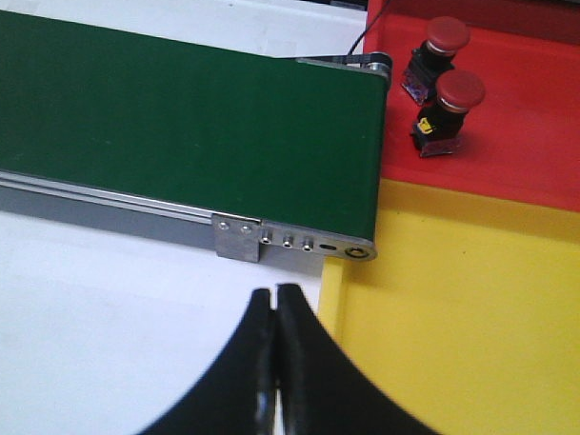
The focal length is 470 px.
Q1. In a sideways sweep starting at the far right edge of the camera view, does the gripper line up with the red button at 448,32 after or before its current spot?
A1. Before.

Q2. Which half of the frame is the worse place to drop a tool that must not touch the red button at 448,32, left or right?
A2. Right.

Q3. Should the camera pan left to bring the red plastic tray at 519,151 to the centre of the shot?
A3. No.

